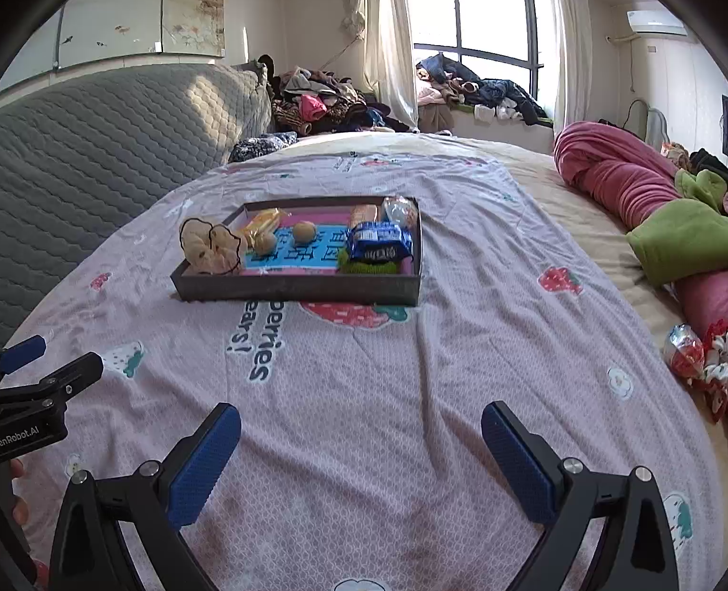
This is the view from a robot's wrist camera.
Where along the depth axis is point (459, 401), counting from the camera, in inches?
7.3 inches
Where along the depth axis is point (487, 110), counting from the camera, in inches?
84.6 inches
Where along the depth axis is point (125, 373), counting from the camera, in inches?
8.5 inches
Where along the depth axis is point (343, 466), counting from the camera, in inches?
6.0 inches
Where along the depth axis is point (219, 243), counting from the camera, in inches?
13.9 inches
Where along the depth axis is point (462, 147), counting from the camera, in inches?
43.6 inches
